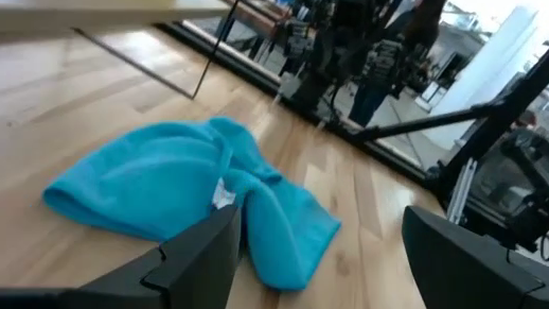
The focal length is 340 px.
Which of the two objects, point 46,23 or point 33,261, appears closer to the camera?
point 46,23

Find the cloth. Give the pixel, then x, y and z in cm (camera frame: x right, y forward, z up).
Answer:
(167, 191), at (-8.8, 29.0, -3.1)

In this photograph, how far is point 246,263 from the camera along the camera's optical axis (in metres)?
0.308

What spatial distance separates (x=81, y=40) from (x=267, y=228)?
0.408m

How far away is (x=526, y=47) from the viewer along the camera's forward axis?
3854mm

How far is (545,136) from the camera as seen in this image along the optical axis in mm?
867

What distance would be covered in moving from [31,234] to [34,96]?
17.8 centimetres

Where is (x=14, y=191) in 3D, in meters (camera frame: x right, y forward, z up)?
(-0.187, 0.257, -0.027)

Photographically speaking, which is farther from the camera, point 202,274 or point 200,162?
point 200,162

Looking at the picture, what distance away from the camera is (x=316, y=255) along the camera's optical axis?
0.362 m

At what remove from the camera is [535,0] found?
3842 millimetres

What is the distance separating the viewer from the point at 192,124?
0.405 m

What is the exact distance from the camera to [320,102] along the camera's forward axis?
2.436 feet

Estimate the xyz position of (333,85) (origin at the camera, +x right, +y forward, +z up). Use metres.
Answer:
(0.126, 0.725, 0.146)

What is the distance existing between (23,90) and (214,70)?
37.8 centimetres

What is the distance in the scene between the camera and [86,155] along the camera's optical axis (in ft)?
1.060

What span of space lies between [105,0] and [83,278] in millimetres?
183

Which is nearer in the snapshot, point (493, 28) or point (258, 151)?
point (258, 151)
